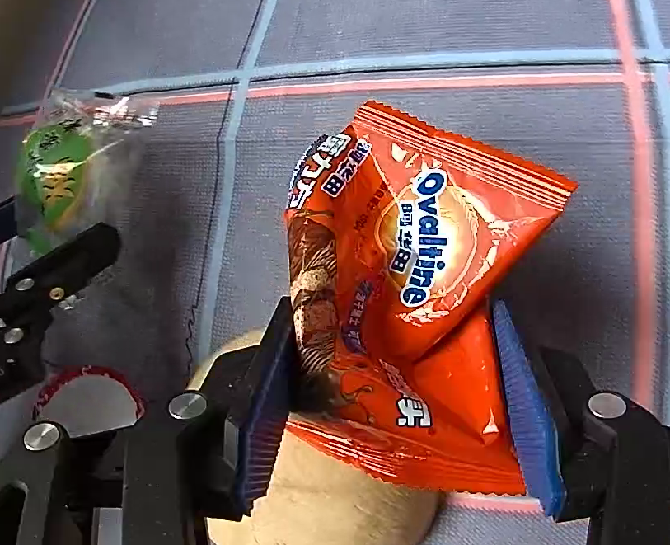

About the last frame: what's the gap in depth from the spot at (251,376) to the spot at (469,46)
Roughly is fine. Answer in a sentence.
It's 9 centimetres deeper.
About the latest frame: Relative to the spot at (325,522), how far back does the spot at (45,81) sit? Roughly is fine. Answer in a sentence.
My estimate is 16 centimetres.
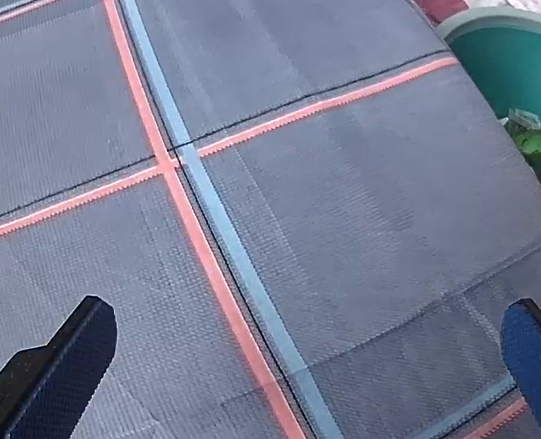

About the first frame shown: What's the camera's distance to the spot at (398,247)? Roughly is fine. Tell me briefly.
Maybe 12 centimetres.
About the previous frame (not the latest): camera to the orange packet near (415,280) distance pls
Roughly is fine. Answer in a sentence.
That's 12 centimetres.
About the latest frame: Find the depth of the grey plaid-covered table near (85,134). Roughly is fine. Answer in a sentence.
I'd estimate 22 centimetres.
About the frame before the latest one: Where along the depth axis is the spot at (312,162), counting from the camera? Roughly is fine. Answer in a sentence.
It's roughly 13 centimetres from the lens.
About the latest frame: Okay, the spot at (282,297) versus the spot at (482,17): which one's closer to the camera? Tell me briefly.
Looks like the spot at (282,297).
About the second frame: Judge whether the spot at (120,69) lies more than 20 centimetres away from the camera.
yes
